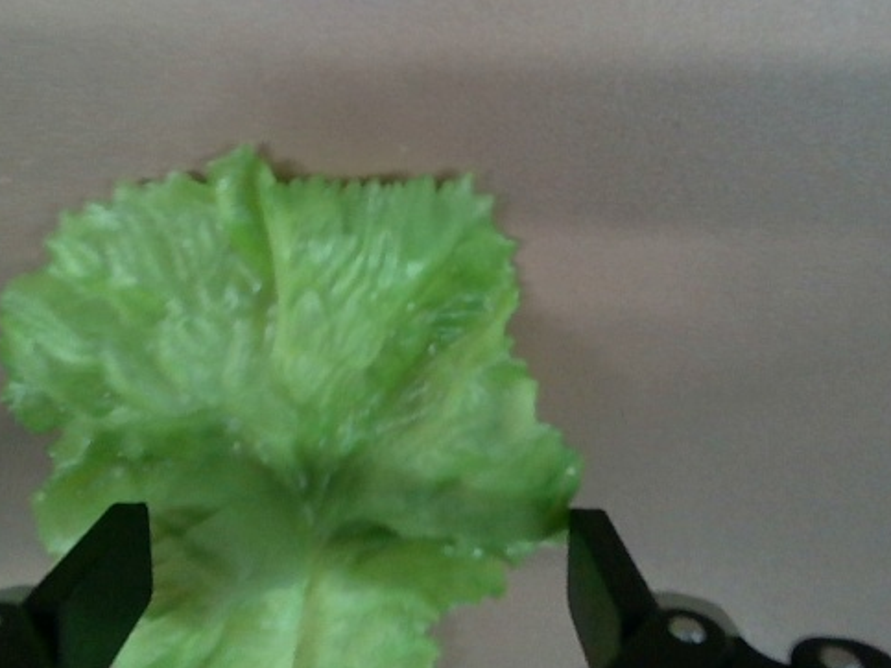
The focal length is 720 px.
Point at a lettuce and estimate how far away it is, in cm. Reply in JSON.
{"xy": [270, 358], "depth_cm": 13.9}
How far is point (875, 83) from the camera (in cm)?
13.7
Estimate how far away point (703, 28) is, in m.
0.133
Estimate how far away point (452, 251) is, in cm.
13.5
